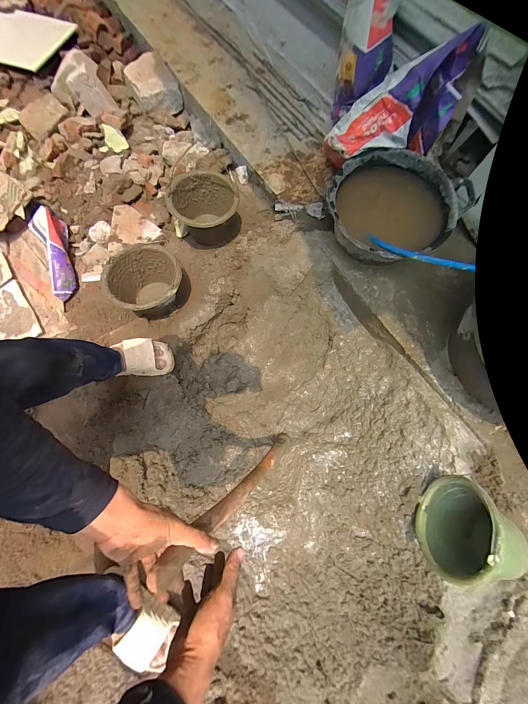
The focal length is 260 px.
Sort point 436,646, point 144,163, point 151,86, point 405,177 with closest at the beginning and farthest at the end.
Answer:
point 436,646, point 405,177, point 144,163, point 151,86

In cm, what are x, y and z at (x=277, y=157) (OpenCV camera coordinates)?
(6.1, -90.3, 122.7)

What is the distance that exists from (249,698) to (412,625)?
51.1cm

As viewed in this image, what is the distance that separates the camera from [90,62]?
1.21m

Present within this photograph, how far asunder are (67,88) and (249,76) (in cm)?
94.4

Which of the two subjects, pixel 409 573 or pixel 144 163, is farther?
pixel 144 163

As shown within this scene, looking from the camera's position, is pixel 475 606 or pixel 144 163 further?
pixel 144 163

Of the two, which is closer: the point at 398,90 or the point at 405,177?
the point at 398,90

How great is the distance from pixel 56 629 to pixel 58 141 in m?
1.71

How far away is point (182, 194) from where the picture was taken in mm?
1014

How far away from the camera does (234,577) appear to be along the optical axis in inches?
15.30

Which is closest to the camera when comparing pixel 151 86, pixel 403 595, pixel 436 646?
pixel 436 646

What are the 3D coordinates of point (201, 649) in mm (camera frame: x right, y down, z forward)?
(-76, 363, 322)

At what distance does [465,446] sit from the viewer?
880mm

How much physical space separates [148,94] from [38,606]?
2.00 m

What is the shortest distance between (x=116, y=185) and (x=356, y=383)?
1289mm

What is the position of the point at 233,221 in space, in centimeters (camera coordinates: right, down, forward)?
(-13.2, -56.4, 113.9)

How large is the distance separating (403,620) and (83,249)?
5.743 feet

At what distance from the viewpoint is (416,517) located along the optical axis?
826mm

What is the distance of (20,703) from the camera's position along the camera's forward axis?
0.41 meters

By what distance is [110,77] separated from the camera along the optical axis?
139.9 cm

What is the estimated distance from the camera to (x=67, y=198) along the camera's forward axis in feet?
3.78

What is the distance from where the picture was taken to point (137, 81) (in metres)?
1.36
